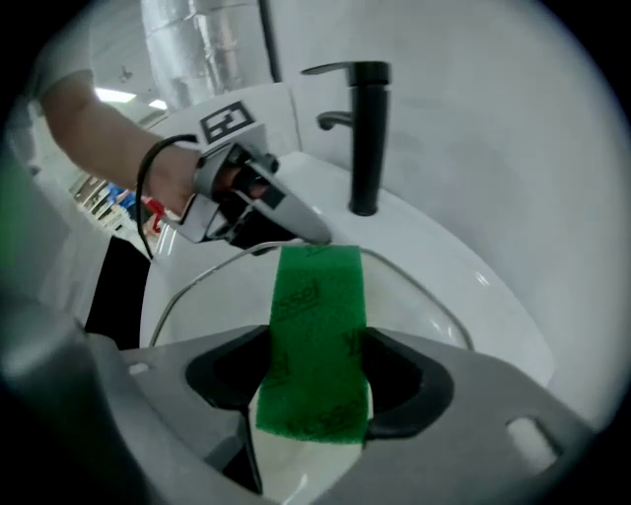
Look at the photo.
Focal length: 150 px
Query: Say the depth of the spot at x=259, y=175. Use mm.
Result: approximately 118 mm
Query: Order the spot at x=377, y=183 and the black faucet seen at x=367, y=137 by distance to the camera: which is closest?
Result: the black faucet seen at x=367, y=137
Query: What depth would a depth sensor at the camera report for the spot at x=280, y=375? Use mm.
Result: approximately 73 mm
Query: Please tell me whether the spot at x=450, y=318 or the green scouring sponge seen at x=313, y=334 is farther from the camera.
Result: the spot at x=450, y=318
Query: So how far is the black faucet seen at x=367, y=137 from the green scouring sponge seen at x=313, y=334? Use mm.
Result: approximately 182 mm
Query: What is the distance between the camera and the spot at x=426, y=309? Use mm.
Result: approximately 125 mm
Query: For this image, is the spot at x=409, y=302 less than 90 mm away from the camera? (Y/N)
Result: N
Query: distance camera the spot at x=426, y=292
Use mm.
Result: approximately 130 mm
